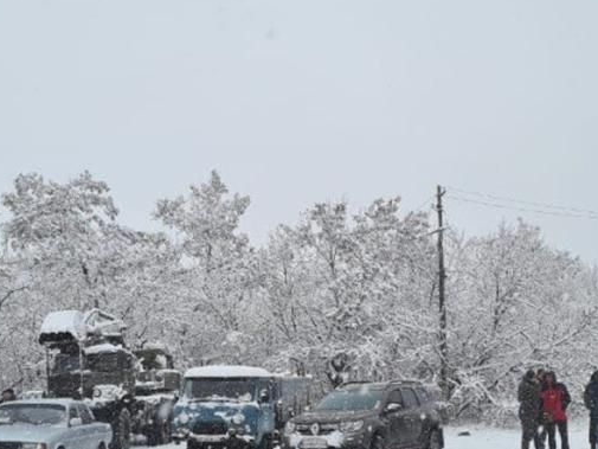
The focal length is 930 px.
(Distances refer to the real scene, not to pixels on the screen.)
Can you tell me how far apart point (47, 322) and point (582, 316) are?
801 inches

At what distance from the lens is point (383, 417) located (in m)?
17.2

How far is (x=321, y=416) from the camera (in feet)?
56.3

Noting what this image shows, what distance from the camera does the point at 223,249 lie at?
165 ft

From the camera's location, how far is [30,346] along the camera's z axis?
38.5 metres

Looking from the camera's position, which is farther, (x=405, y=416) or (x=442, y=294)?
(x=442, y=294)

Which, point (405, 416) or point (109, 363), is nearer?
point (405, 416)

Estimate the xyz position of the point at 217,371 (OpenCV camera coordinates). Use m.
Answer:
(-1.85, 3.33, 21.02)

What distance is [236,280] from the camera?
40.5 metres

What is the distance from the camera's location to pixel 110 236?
139 ft

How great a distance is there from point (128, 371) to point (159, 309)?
1428 centimetres

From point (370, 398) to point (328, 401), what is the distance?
3.09ft

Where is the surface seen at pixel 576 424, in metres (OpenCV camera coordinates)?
(10.50, 7.57, 34.49)

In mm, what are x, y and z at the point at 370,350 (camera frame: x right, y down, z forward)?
(2652, 4678, 34400)

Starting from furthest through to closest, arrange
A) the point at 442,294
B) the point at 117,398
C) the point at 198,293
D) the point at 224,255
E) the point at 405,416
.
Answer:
the point at 224,255, the point at 198,293, the point at 442,294, the point at 117,398, the point at 405,416

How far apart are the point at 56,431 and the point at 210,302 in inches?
929

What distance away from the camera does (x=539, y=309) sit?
121ft

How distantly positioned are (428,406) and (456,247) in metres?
23.4

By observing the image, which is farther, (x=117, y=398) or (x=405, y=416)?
(x=117, y=398)

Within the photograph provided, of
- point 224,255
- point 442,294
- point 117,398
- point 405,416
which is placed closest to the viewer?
point 405,416

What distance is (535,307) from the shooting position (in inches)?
1462

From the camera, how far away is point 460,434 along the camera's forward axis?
2893 cm

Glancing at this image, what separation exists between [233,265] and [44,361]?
9187mm
